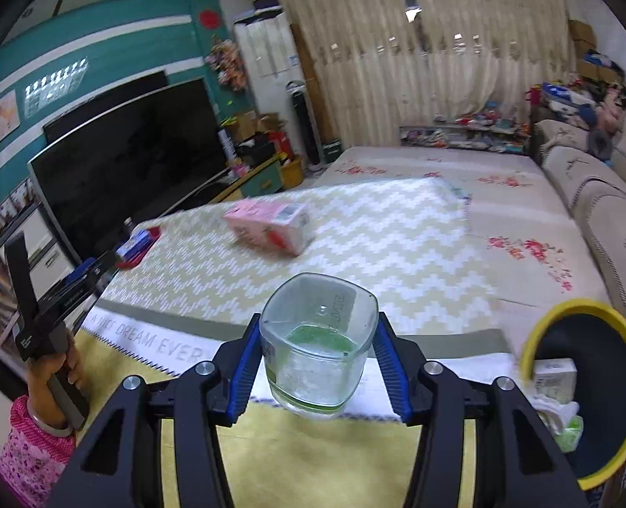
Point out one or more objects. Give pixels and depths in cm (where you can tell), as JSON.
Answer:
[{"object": "pink strawberry milk carton", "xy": [270, 230], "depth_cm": 30.3}, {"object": "clear plastic container", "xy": [320, 350]}, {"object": "yellow-rimmed dark bin", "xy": [528, 342]}]

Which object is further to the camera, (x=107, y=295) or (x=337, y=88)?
(x=337, y=88)

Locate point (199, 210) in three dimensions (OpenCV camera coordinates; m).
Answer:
(-0.211, -0.081, 0.439)

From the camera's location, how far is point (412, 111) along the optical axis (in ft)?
7.367

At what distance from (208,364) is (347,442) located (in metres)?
0.127

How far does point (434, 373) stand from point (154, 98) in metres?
1.972

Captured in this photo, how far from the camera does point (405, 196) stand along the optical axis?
0.324 metres

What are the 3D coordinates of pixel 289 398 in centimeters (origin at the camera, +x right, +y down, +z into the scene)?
(-1.2, 6.9, 10.8)

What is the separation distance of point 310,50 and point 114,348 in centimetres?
300.6

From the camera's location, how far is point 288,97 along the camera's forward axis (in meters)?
2.139

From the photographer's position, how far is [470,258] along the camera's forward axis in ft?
0.754

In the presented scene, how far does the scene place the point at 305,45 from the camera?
2.067 meters

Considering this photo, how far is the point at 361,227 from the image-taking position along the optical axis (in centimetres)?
32.0

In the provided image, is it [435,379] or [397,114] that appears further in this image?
[397,114]

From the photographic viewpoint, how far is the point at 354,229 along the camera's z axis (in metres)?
0.322

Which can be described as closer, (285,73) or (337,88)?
(285,73)

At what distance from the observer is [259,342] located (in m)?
0.100

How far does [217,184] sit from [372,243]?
1757mm
